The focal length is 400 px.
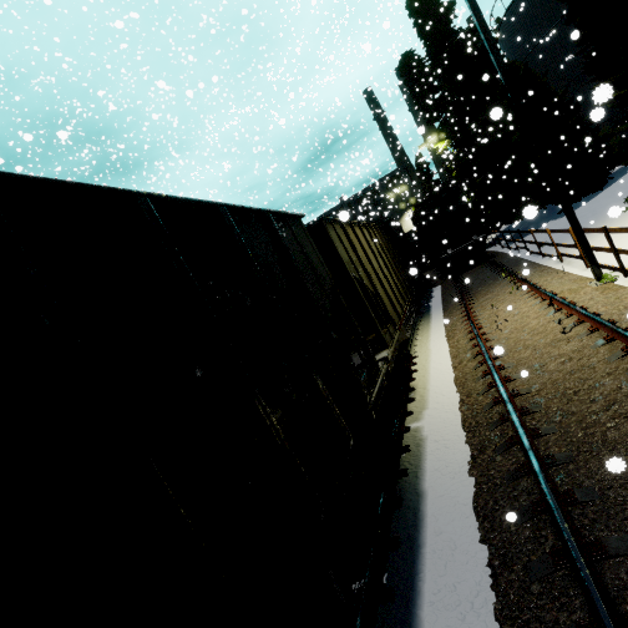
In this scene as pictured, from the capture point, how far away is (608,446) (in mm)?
4229

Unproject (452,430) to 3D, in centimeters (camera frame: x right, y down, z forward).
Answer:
(244, 201, 660)

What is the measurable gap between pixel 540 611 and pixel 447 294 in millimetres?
17785

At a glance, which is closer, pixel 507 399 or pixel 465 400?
pixel 507 399

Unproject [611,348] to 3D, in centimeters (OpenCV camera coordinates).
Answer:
(495, 57, 620)

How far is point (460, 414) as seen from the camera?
706 cm

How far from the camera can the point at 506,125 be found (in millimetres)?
24585

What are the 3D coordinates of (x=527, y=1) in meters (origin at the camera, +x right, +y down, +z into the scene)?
(12.95, -18.53, 23.39)

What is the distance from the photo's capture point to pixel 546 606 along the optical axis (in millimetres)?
3021

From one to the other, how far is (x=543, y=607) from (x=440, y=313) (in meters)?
14.2

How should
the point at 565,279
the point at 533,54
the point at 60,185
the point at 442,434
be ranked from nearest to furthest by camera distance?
the point at 60,185, the point at 442,434, the point at 565,279, the point at 533,54

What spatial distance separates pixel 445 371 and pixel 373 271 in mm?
3109

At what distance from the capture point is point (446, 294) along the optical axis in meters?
20.0

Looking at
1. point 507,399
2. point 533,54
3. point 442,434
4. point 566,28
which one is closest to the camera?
point 507,399

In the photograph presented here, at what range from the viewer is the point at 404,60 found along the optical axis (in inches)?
1229

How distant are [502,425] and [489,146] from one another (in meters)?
24.2

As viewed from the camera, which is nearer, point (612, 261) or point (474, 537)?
point (474, 537)

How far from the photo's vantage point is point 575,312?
27.1ft

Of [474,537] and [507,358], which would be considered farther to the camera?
[507,358]

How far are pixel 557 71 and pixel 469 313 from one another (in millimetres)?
20909

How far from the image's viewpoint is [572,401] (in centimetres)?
540

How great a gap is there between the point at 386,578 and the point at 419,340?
998cm

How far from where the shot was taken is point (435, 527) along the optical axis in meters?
4.53
